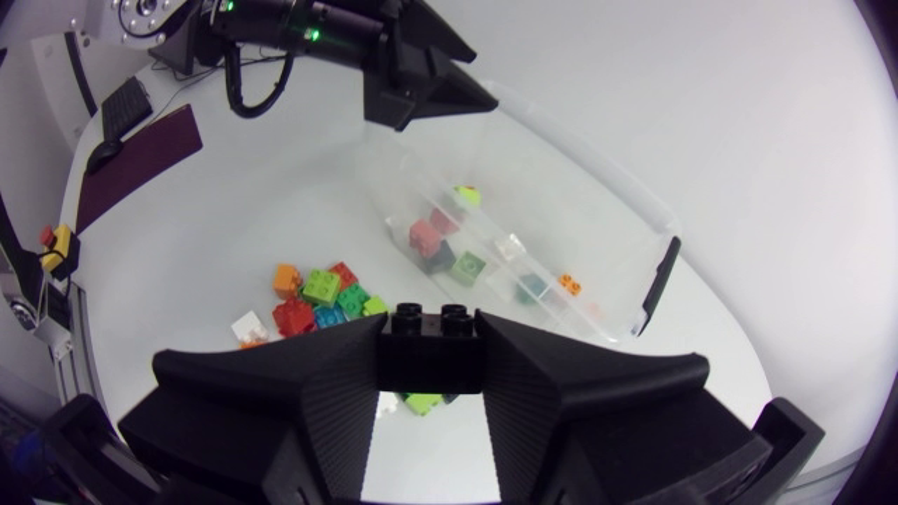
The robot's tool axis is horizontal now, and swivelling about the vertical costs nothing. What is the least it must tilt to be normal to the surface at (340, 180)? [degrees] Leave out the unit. 90
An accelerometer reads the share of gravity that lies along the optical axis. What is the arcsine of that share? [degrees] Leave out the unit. 55
